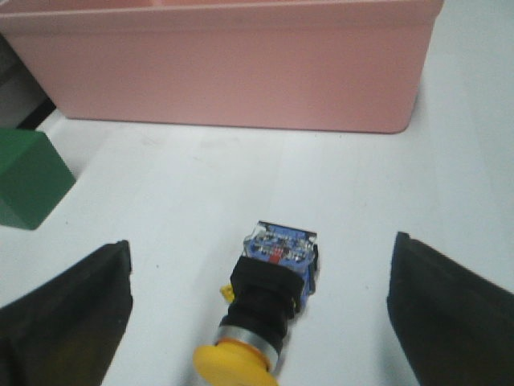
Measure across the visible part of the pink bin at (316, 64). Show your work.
Real size ≈ 29.0 cm
Opposite edges: (27, 66), (422, 66)
Apparent size = 422 − 27 = 395 px
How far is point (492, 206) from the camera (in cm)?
23.0
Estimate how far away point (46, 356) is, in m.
0.07
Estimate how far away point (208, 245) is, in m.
0.24
